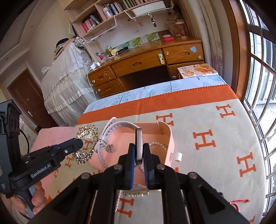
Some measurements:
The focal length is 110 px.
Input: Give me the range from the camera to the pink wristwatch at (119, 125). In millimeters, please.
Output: Estimated at 164 millimeters.
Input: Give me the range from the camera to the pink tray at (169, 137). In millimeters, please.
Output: Estimated at 179 millimeters.
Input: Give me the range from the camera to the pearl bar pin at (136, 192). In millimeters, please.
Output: Estimated at 173 millimeters.
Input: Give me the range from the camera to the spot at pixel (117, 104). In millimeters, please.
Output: Estimated at 414 millimeters.
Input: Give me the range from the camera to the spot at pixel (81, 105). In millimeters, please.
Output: Estimated at 1275 millimeters.
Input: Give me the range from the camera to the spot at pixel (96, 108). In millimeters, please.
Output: Estimated at 480 millimeters.
